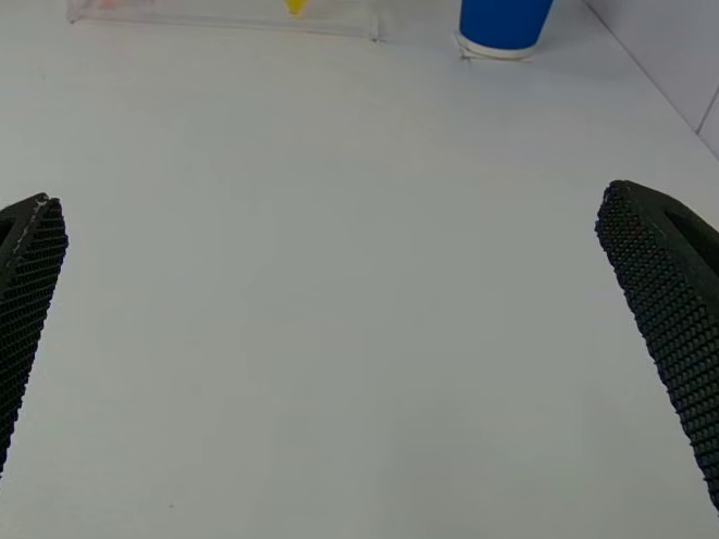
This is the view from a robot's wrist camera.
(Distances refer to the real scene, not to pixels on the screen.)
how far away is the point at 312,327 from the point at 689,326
Looks like 0.201m.
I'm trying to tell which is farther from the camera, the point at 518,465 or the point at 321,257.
It's the point at 321,257.
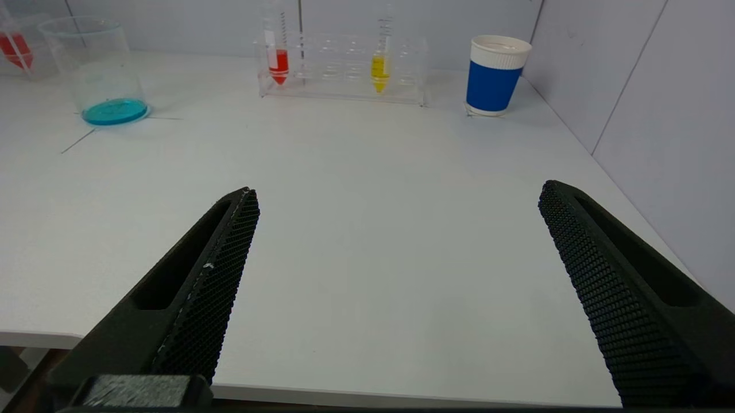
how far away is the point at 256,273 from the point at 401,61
Looks like 0.376m.
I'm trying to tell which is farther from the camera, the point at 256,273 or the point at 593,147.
It's the point at 593,147.
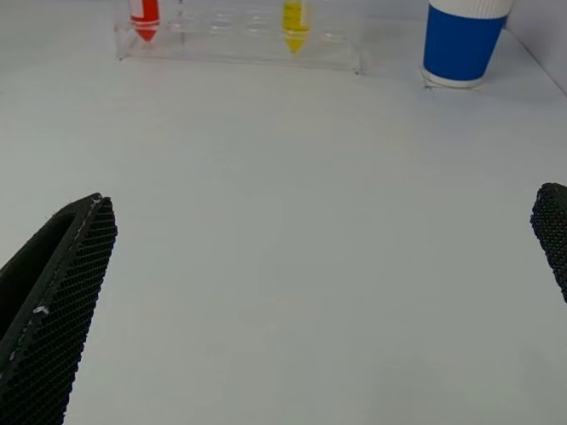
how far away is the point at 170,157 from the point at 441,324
Looks like 0.219m.
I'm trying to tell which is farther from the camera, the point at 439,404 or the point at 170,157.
It's the point at 170,157.
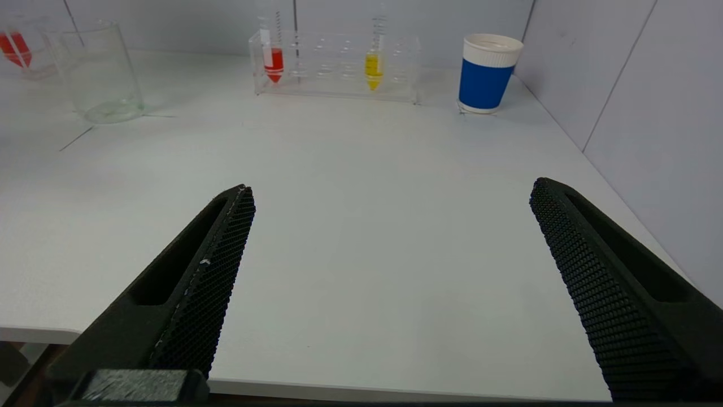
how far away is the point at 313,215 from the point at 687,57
Looks like 0.341m.
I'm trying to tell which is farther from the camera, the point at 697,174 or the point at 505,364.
It's the point at 697,174.
